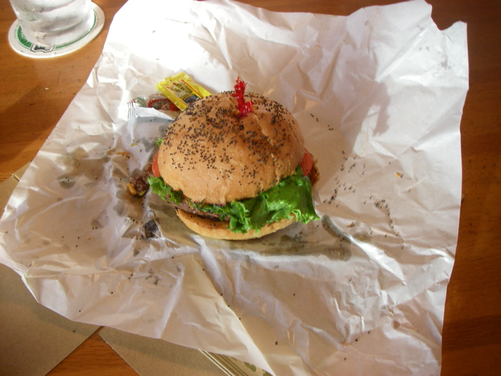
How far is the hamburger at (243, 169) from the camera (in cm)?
41.4
